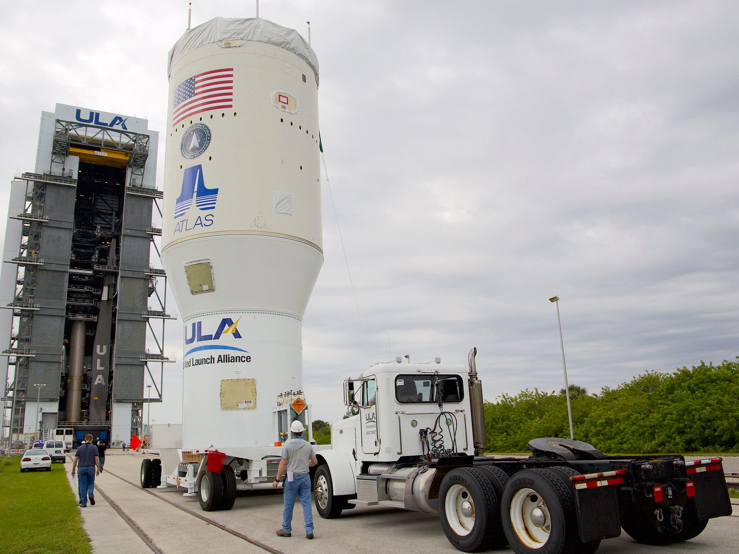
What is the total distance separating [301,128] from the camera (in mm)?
17700

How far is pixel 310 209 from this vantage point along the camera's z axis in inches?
680

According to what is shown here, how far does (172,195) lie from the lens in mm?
16869

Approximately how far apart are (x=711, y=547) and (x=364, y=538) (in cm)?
461

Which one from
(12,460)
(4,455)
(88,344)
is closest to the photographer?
(12,460)

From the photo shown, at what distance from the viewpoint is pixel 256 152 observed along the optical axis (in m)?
16.3

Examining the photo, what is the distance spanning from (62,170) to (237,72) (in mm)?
46868

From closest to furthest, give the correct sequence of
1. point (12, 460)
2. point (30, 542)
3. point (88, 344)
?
point (30, 542), point (12, 460), point (88, 344)

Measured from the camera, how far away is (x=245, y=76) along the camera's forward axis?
1681 cm

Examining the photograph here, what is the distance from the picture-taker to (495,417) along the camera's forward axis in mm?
32766

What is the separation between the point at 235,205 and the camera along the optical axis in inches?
620

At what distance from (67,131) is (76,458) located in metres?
50.3

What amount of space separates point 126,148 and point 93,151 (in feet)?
10.6

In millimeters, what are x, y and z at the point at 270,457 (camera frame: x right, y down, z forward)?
(-2281, 4165, 12987)

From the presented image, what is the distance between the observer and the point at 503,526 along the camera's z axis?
23.8ft

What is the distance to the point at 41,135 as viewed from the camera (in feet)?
179

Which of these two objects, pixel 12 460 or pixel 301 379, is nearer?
pixel 301 379

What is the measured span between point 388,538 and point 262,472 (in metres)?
5.05

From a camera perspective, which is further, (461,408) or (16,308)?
(16,308)

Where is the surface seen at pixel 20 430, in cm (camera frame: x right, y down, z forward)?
(-3234, 1421, 5151)

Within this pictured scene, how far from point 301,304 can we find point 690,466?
37.7 ft

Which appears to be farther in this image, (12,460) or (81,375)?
(81,375)

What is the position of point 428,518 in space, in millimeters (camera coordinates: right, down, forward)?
(1099, 4528, 10688)
